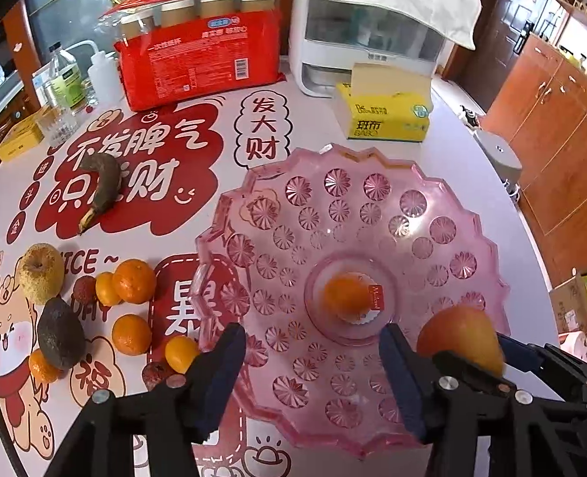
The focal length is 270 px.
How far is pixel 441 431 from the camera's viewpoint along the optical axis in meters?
0.051

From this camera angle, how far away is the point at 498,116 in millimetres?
1443

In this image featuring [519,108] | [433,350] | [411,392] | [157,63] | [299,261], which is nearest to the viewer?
[411,392]

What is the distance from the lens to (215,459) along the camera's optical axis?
0.173 m

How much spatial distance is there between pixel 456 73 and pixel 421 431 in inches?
135.35

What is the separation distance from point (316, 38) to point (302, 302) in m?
0.379

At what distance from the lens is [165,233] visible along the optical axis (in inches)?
11.26

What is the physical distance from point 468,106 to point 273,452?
2.905 m

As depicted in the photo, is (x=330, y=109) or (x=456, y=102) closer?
(x=330, y=109)

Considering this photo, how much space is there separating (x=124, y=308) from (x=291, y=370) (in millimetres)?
184

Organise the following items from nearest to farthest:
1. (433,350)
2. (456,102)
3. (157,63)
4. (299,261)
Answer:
(433,350)
(299,261)
(157,63)
(456,102)

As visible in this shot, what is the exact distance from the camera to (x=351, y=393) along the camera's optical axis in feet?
0.605

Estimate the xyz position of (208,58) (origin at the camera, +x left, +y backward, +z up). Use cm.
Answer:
(14.5, -37.1, 30.5)

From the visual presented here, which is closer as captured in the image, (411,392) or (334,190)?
(411,392)

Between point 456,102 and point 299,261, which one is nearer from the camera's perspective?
point 299,261

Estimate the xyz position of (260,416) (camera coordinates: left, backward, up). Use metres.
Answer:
(0.022, -0.141, -0.109)

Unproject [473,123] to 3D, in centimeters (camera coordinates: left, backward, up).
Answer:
(-146.5, -176.0, 99.4)

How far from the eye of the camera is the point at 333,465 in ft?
0.575

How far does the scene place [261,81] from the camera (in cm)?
44.4

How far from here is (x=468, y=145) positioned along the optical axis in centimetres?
41.8

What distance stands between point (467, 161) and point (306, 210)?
12.94 inches

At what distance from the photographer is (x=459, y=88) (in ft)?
7.434

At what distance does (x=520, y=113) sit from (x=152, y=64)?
204.5cm
